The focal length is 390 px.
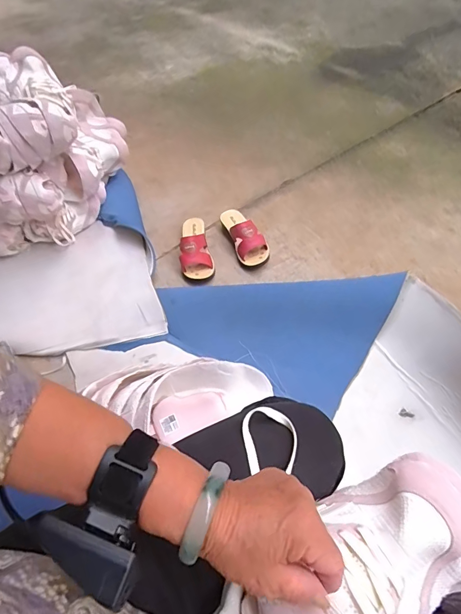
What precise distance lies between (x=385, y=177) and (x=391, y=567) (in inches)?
44.83

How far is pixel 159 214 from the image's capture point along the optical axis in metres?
1.210

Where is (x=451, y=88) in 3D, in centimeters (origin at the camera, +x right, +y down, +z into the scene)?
(89.5, -88.8, 156.9)

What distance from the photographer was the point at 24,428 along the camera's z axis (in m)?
0.247

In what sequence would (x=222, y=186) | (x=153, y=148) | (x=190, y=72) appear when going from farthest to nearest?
(x=190, y=72) → (x=153, y=148) → (x=222, y=186)

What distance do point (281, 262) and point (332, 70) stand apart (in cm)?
124.2

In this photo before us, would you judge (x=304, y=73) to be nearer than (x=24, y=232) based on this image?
No

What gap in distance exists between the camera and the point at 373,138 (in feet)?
4.525

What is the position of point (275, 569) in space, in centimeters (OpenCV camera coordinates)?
(2.9, 16.6, 24.4)

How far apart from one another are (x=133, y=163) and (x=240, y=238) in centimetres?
64.2

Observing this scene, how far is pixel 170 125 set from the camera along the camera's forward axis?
5.023 ft

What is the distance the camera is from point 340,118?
4.856 ft

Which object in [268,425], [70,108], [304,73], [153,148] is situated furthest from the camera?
[304,73]

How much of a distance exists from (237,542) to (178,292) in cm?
76.8

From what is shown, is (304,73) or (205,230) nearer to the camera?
(205,230)

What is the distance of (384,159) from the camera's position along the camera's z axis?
1267 millimetres

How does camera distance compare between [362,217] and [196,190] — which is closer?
[362,217]

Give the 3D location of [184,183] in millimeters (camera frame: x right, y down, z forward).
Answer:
(-153, -409, 1282)

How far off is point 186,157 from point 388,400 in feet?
3.410

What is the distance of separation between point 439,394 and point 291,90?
1460 mm

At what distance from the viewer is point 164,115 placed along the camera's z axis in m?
1.581

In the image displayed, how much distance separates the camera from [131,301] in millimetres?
956

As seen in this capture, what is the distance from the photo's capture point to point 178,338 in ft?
3.033
